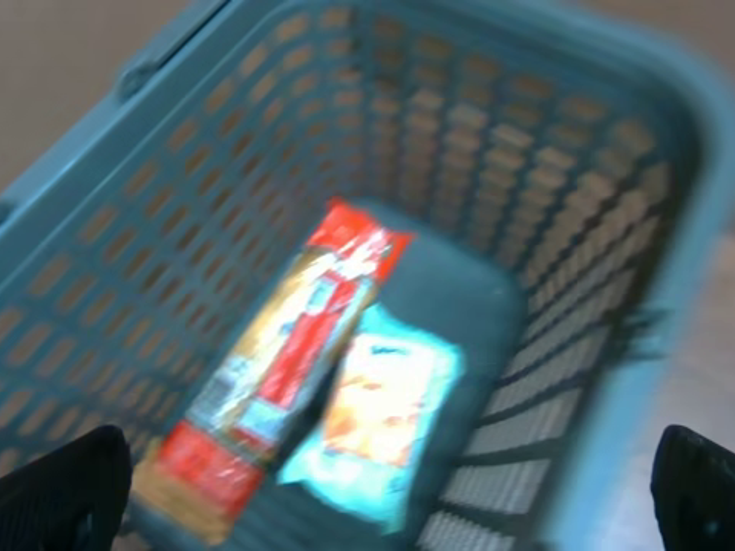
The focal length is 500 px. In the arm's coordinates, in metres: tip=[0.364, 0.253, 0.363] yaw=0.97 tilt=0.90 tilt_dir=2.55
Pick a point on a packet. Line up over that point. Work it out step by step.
Packet: at (356, 459)
Going straight down, the gripper lands at: (383, 495)
Gap right in the picture ≈ -0.017 m
Gap up in the picture ≈ 0.020 m
Picture right, in the arm's axes = (cos(yaw), sin(yaw)) = (cos(0.97), sin(0.97)) = (0.565, 0.825)
Picture up, in the arm's axes = (-sin(yaw), cos(yaw)) = (-0.825, 0.565)
Move = gap right · picture right + gap up · picture up = -0.017 · (0.565, 0.825) + 0.020 · (-0.825, 0.565) = (-0.026, -0.003) m
New position = tip + move = (0.364, 0.253) + (-0.026, -0.003) = (0.338, 0.250) m
Length of the move = √((-0.026)² + (-0.003)²) = 0.026 m
Lined up to begin with (within 0.02 m)? 0.026 ≥ 0.02, so no
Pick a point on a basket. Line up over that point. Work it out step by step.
Basket: at (529, 130)
Going straight down, the gripper lands at: (383, 495)
Gap right in the picture ≈ 0.097 m
Gap up in the picture ≈ 0.223 m
Picture right, in the arm's axes = (cos(yaw), sin(yaw)) = (cos(0.97), sin(0.97)) = (0.565, 0.825)
Picture up, in the arm's axes = (-sin(yaw), cos(yaw)) = (-0.825, 0.565)
Move = gap right · picture right + gap up · picture up = 0.097 · (0.565, 0.825) + 0.223 · (-0.825, 0.565) = (-0.129, 0.206) m
New position = tip + move = (0.364, 0.253) + (-0.129, 0.206) = (0.235, 0.459) m
Length of the move = √((-0.129)² + 0.206²) = 0.243 m
Lined up to begin with (within 0.02 m)? 0.243 ≥ 0.02, so no
